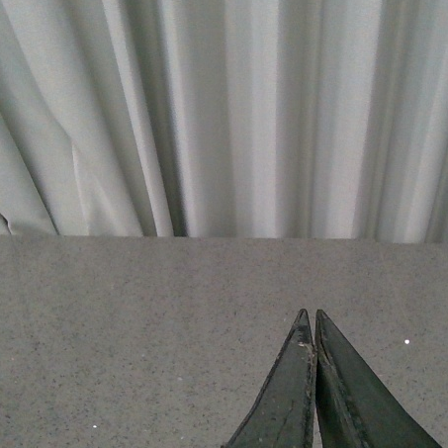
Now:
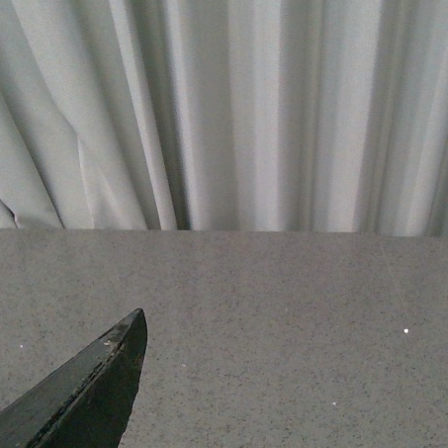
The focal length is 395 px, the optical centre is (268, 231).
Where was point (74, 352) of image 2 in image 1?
[67, 365]
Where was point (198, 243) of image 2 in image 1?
[194, 250]
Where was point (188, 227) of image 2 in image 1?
[184, 234]
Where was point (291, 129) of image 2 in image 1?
[289, 134]
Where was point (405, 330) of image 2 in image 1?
[406, 341]
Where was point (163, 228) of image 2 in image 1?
[159, 235]
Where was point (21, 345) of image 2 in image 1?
[12, 358]
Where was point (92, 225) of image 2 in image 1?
[87, 232]
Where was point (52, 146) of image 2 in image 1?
[46, 151]
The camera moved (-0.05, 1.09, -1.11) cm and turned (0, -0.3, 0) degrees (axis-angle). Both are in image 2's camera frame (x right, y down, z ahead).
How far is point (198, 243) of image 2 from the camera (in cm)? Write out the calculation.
In image 1: (194, 250)
Lens distortion: small
Without the rotation = (194, 250) rotated by (0, 0.3, 0) degrees = (196, 250)
Shift in y = 250 - 243 = 7 px, too small to triangulate
Estimated depth: about 65.9 cm
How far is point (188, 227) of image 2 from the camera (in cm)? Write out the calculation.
In image 1: (184, 234)
Lens distortion: small
Without the rotation = (184, 234) rotated by (0, 0.3, 0) degrees = (186, 234)
Shift in y = 234 - 227 = 7 px, too small to triangulate
Estimated depth: about 73.5 cm
